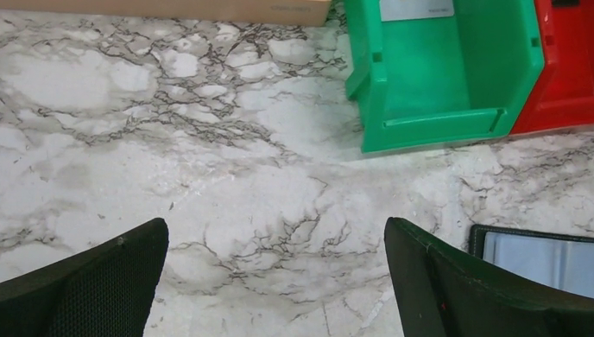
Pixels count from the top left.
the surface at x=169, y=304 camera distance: 29.3 cm
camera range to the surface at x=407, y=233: 12.2 cm
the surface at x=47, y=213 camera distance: 29.1 cm
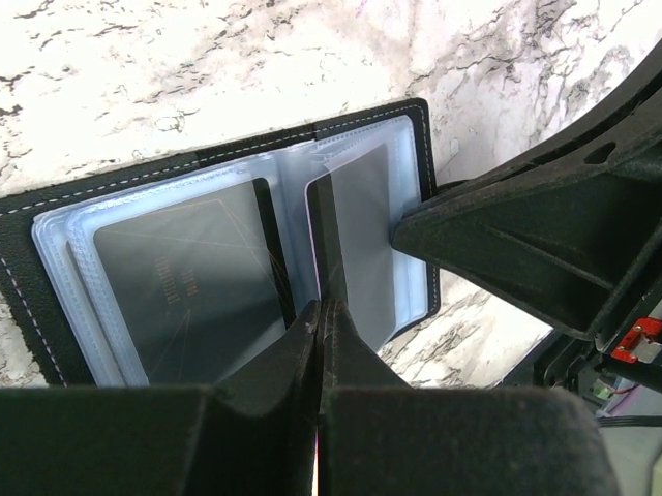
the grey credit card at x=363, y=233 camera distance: 17.1 cm
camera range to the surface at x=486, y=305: 25.6 cm
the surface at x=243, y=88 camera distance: 14.3 cm
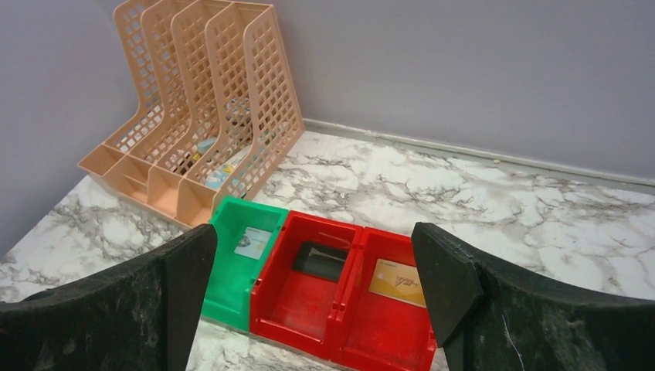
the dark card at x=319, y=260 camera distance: 54.3 cm
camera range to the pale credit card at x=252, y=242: 58.6 cm
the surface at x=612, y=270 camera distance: 47.8 cm
